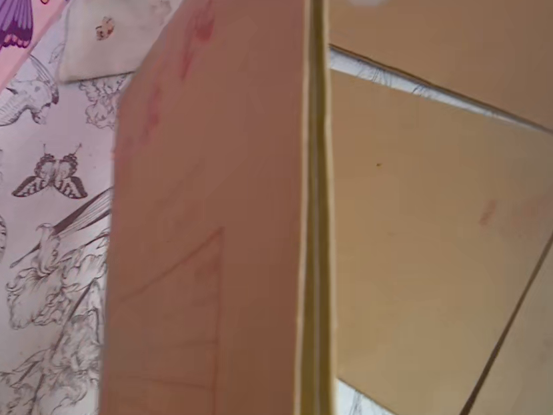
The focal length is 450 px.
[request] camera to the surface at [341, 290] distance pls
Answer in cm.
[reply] about 40 cm
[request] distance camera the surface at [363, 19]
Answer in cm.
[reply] about 51 cm
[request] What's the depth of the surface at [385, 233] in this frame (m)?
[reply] about 0.42 m
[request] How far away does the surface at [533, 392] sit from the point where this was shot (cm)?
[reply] about 36 cm
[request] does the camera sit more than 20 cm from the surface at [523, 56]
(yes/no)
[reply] yes
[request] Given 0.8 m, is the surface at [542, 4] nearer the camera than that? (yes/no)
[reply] yes
